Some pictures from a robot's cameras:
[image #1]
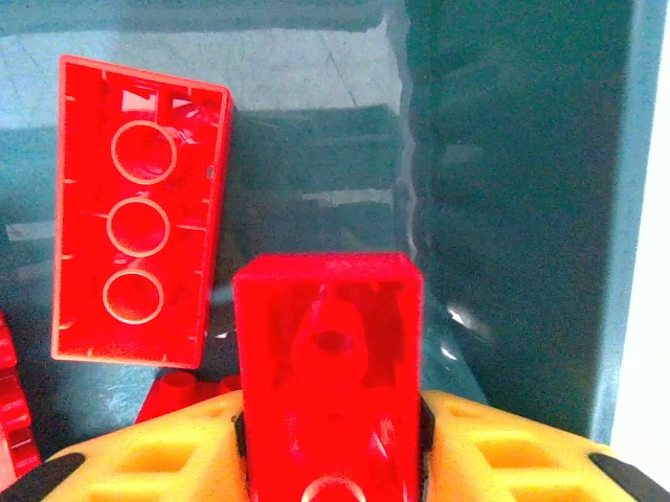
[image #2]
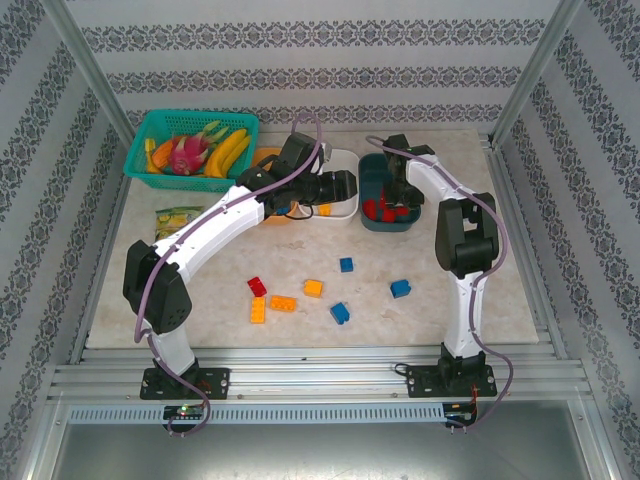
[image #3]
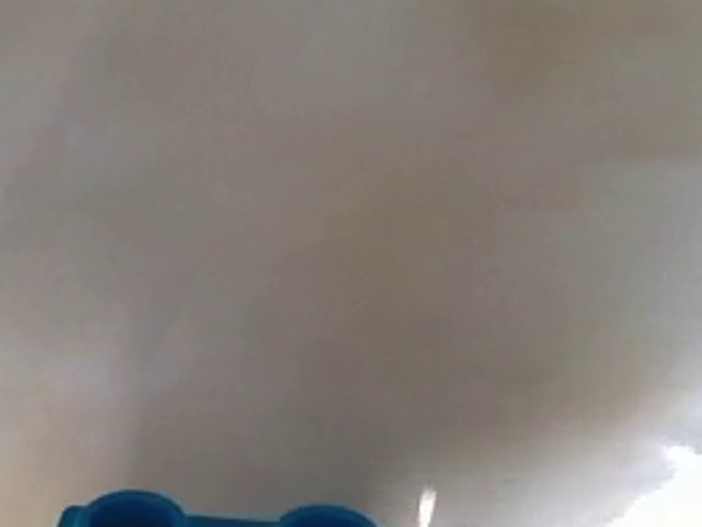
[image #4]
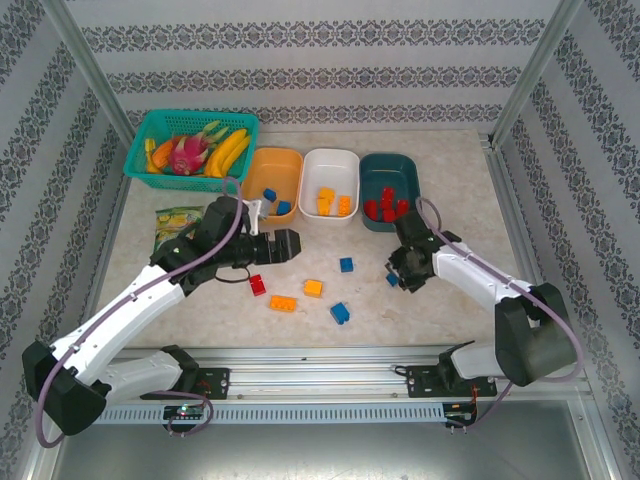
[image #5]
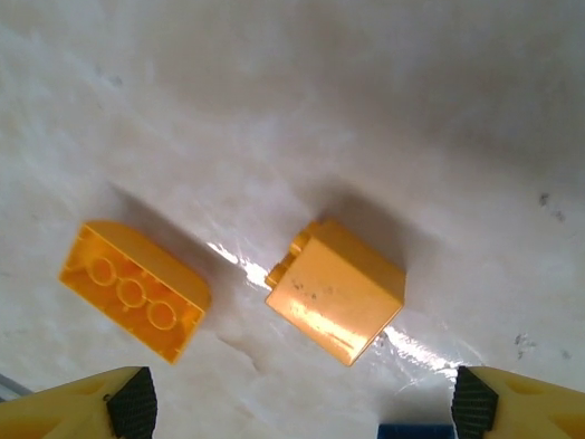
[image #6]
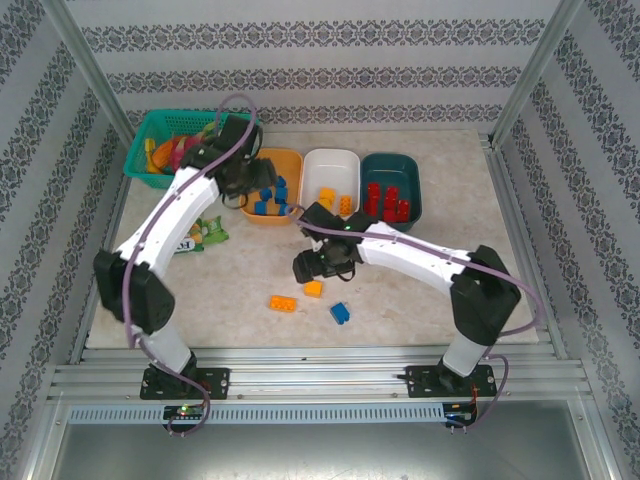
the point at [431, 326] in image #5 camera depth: 17 cm.
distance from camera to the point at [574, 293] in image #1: 7 cm.
